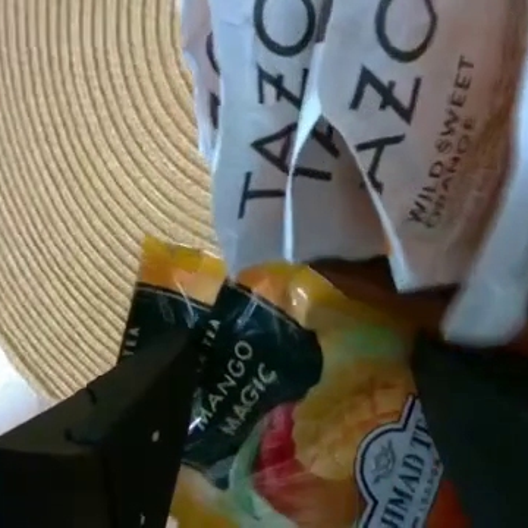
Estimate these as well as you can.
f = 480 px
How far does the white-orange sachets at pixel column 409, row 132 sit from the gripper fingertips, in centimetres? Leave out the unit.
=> 5.6
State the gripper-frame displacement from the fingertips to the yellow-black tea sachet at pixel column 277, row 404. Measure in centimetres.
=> 0.8 to the left, 1.0 down, 0.6 back
